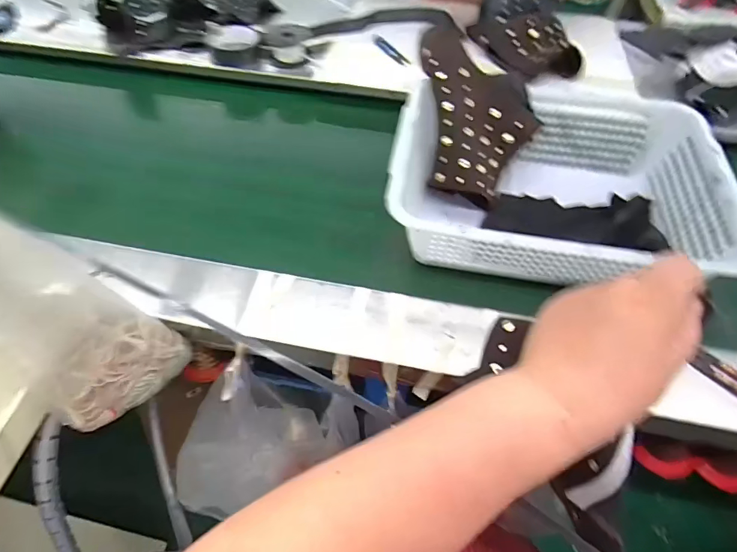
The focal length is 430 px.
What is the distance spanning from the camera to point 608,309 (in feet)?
0.766

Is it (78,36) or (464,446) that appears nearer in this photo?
(464,446)

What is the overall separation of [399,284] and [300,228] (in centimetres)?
16.9

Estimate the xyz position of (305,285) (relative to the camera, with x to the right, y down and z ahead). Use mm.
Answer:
(-73, 12, 508)

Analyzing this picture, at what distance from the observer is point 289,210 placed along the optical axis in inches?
25.09

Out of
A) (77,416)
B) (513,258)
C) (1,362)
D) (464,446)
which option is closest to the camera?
(464,446)

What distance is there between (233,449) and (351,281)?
27.1 centimetres

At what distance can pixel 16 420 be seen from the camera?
38.8cm

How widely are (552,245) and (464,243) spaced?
0.092 metres

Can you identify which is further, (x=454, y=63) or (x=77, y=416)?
(x=454, y=63)

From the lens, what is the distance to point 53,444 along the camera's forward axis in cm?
43.3

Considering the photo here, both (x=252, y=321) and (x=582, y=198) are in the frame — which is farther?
(x=582, y=198)

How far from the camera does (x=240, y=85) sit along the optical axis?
0.817 meters

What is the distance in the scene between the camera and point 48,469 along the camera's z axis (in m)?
0.432

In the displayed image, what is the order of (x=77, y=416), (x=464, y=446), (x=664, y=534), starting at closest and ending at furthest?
(x=464, y=446) < (x=77, y=416) < (x=664, y=534)

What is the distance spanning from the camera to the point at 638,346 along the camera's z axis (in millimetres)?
225

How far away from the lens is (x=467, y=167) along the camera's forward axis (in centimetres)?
57.3

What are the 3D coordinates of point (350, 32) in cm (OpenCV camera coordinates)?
(-3.4, -47.2, 84.1)

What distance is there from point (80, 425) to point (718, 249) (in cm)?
69.2

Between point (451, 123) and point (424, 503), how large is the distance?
0.490m

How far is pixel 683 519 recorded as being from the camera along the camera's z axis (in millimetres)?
956

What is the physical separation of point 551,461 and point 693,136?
0.536m

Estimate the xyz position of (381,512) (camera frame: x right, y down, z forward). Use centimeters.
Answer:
(0.6, 11.5, 21.2)
